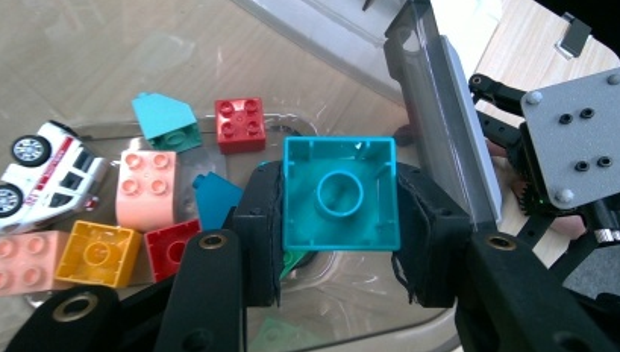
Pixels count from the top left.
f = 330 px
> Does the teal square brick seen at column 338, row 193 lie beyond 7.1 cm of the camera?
Yes.
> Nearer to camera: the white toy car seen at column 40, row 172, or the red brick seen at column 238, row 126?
The white toy car.
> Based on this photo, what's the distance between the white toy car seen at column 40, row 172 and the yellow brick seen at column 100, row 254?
5.4 cm.
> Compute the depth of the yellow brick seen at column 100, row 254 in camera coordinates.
18.4 cm.
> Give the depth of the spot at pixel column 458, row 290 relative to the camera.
7.8 cm.
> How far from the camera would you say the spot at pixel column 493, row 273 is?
6.2 cm.
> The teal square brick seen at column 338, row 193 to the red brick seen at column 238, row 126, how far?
13.4 cm.
